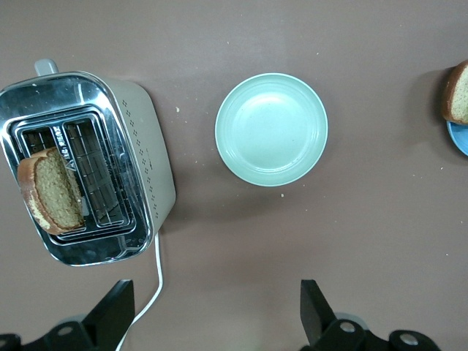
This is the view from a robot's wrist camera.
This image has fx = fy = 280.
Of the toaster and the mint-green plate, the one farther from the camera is the mint-green plate.
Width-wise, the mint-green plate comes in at 200 millimetres.
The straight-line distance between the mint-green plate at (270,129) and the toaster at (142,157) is 240 millimetres.
